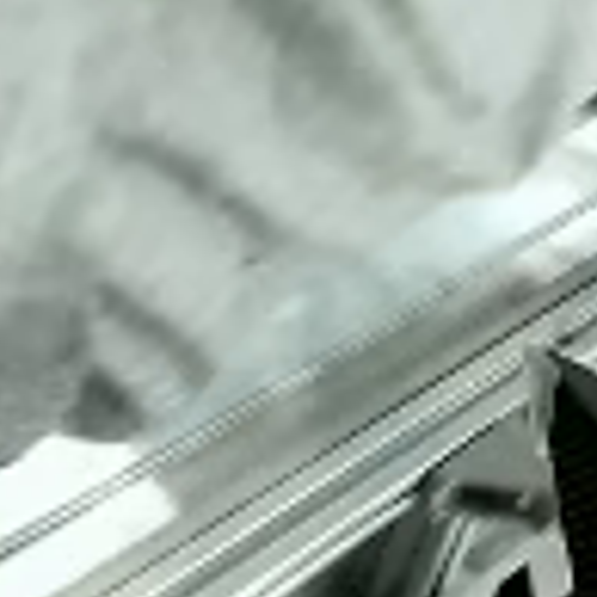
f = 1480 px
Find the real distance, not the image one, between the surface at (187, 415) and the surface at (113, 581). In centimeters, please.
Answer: About 5.6 cm.
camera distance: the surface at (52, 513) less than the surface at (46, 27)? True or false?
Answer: False
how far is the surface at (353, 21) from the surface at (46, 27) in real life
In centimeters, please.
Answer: Around 6.4 cm, point to point.
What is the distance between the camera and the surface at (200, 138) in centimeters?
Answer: I'd say 24.4 cm.
